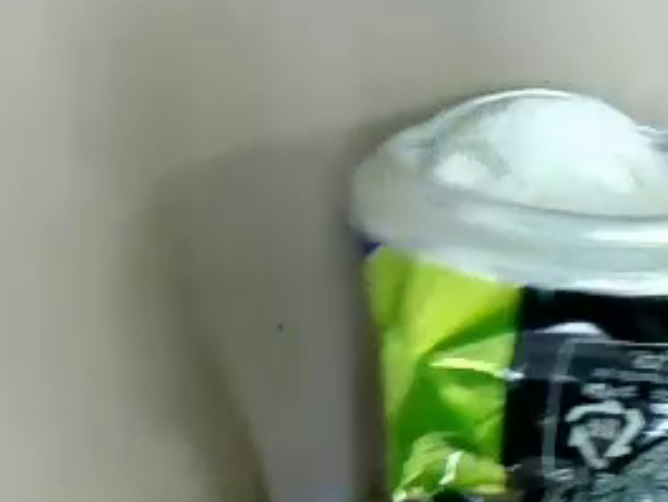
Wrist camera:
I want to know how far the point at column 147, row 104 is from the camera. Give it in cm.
13.3 cm

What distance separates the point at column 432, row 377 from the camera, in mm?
95 mm

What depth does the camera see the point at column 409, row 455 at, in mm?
102 mm

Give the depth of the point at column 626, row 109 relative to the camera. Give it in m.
0.134 m

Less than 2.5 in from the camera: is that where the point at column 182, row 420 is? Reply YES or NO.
NO

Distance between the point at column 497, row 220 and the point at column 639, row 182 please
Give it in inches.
1.1 in

